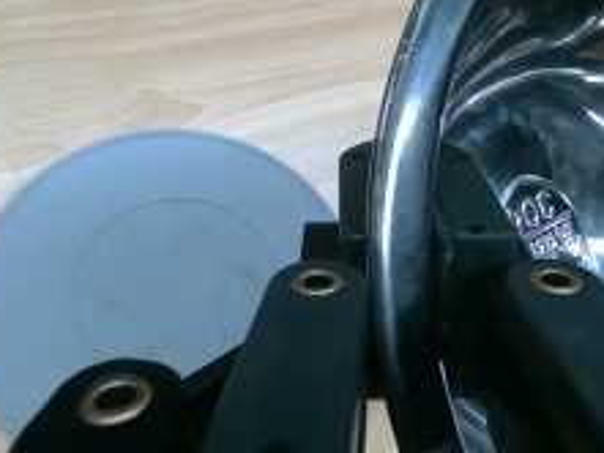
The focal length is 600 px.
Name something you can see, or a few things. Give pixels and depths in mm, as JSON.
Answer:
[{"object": "grey disc", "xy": [129, 266], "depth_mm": 263}]

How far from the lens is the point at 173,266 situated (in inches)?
10.50

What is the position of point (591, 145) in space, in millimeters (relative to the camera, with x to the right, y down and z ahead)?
(70, -20, 137)

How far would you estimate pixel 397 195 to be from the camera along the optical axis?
80 mm

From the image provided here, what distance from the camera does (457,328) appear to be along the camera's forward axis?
0.255ft

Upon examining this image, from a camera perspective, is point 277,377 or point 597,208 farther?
point 597,208

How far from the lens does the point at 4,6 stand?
31.3cm

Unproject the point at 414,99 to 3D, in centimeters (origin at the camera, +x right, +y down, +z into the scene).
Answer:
(1.6, -1.8, 8.2)

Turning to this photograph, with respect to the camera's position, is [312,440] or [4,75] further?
[4,75]

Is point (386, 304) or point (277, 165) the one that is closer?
point (386, 304)

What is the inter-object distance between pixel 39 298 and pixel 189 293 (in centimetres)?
5.8

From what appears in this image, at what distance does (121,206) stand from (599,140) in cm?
20.5

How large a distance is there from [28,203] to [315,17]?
0.621ft

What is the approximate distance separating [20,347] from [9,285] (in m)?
0.026

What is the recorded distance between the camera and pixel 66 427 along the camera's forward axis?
57 mm

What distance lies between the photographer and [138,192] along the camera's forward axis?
27.8cm

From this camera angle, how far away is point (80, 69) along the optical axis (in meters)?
0.305

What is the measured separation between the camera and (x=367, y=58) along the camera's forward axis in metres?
0.346
